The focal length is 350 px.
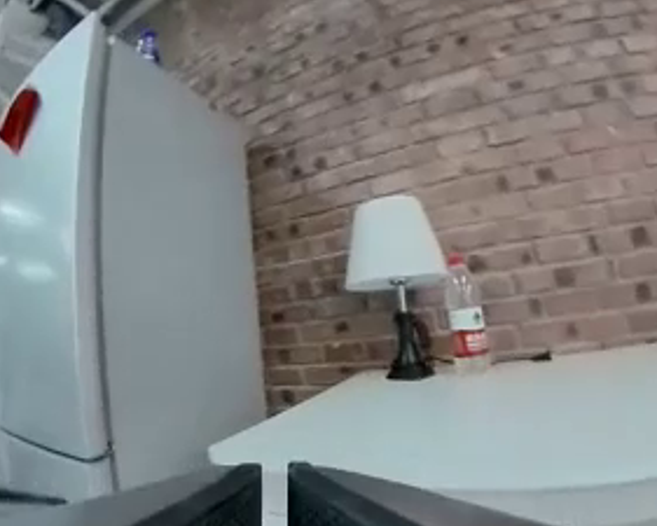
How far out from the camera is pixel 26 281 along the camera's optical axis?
1.678ft

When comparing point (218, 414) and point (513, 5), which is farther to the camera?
point (513, 5)

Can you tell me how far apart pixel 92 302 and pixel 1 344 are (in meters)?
0.349

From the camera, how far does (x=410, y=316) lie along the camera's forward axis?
72.7 cm

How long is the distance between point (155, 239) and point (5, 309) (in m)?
0.367

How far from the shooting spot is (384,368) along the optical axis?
86.2 cm

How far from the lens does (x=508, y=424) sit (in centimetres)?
35.0

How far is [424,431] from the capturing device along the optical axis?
0.368 metres

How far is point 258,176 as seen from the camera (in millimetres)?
1069

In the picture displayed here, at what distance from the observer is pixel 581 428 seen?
297 millimetres

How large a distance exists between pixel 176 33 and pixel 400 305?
58.53 inches

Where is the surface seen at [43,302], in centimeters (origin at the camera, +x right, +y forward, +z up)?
(-48.2, 48.1, -6.2)

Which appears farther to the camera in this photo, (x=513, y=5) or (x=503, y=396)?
(x=513, y=5)

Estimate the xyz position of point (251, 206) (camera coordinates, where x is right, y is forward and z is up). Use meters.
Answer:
(-0.236, 1.069, 0.176)

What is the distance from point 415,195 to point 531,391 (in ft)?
1.803

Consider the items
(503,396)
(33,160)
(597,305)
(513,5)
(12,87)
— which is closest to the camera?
(503,396)

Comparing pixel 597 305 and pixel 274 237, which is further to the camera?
pixel 274 237

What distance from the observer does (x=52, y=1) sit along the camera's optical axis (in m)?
1.236

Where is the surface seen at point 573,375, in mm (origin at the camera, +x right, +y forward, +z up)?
(405, 514, -174)

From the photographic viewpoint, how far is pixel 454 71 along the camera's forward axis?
874 millimetres

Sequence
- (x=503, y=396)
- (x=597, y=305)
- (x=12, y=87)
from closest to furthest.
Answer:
(x=503, y=396) → (x=597, y=305) → (x=12, y=87)

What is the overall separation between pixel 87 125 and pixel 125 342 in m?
0.389

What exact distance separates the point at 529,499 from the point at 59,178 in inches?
30.27
